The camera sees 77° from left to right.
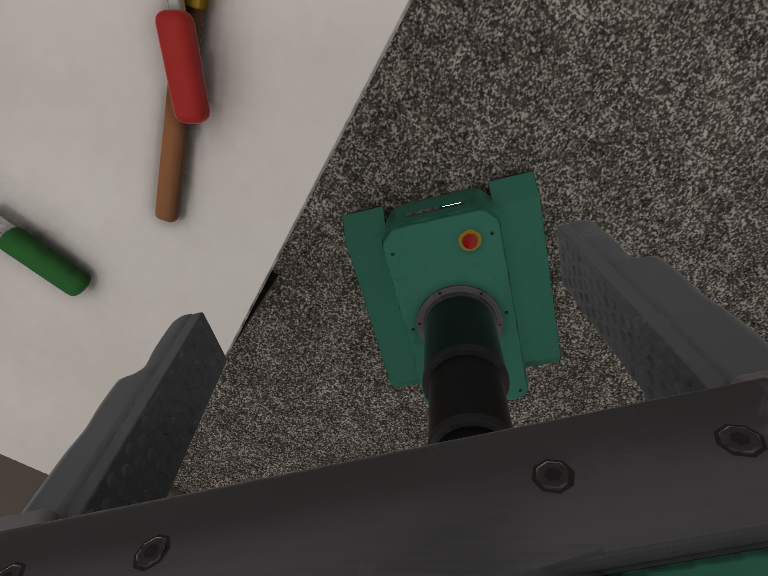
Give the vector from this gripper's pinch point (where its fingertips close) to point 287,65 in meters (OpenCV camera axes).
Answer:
(-0.087, -0.206, 0.292)

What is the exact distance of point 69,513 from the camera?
90 millimetres

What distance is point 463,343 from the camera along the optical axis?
2.957 feet

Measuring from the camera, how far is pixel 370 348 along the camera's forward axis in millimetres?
1464

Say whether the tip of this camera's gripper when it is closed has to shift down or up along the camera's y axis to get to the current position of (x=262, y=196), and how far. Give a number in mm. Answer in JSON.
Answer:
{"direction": "up", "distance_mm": 98}

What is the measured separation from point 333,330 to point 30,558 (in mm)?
1388

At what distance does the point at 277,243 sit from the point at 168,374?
0.408m

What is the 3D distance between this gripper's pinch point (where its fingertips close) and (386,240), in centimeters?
90.3

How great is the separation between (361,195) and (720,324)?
1.198m

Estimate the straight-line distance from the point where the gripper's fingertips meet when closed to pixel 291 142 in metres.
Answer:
0.365

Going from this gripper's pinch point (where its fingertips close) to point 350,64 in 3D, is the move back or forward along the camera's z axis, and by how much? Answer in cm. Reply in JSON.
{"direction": "forward", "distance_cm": 28.7}

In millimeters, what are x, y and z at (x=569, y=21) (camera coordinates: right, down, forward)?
(399, -573, 1043)

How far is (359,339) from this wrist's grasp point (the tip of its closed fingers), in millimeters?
1311

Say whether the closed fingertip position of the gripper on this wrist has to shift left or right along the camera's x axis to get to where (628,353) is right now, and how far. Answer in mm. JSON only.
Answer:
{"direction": "right", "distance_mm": 55}

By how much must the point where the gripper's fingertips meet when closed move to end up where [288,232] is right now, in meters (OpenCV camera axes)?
(-0.101, -0.062, 0.366)

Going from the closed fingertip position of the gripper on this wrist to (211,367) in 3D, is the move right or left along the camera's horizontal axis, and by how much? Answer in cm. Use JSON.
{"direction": "left", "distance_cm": 5.3}

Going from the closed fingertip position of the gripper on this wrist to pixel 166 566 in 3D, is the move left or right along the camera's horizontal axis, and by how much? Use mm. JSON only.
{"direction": "left", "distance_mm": 25}

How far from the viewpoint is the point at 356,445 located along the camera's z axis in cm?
164.5

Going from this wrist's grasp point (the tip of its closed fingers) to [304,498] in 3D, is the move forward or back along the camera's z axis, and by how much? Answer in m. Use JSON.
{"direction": "back", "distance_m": 0.090}

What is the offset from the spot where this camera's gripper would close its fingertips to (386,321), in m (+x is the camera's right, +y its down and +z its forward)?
(0.007, 0.085, 1.112)
